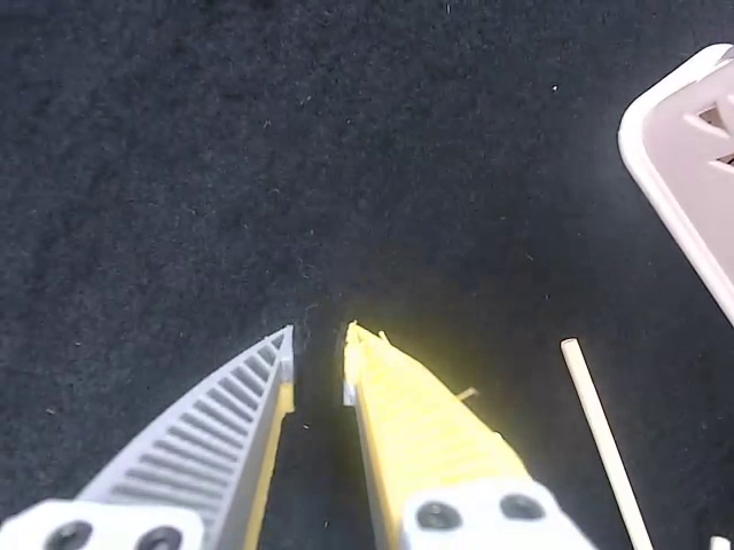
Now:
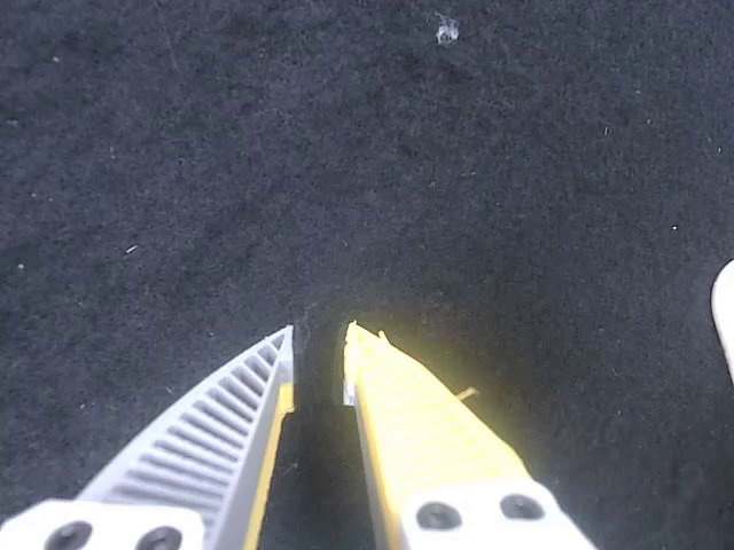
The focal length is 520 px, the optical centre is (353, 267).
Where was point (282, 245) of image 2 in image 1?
[127, 233]
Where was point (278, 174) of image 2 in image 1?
[99, 162]
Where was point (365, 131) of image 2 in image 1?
[180, 89]
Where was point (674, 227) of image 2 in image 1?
[555, 88]
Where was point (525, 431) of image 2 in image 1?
[448, 343]
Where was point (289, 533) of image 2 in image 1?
hidden
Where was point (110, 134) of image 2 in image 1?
out of view
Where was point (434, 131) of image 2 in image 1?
[256, 67]
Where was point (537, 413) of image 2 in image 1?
[456, 321]
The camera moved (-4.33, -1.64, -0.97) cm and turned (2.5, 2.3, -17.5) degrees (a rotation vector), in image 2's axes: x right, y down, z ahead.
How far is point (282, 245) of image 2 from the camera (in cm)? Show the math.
Match in image 1: (127, 233)
Lens distortion: small
Without the rotation = (127, 233) rotated by (-2.5, -2.3, 17.5) degrees = (121, 185)
Parallax in x = 121 − 282 = -161 px
Pixels from centre = 121 − 353 = -232 px
Depth = (focal length × move right − pixels from centre × move ahead) ÷ parallax = (520 × (-4.33) − (-232) × (-0.97)) ÷ (-161) = (-2251.6 − 225.04) ÷ (-161) = -2476.64 ÷ (-161) = 15.4 cm
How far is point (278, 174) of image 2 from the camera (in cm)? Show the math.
Match in image 1: (99, 162)
Lens distortion: small
Without the rotation = (99, 162) rotated by (-2.5, -2.3, 17.5) degrees = (117, 108)
Parallax in x = 117 − 278 = -161 px
Pixels from centre = 117 − 353 = -236 px
Depth = (focal length × move right − pixels from centre × move ahead) ÷ parallax = (520 × (-4.33) − (-236) × (-0.97)) ÷ (-161) = (-2251.6 − 228.92) ÷ (-161) = -2480.52 ÷ (-161) = 15.4 cm
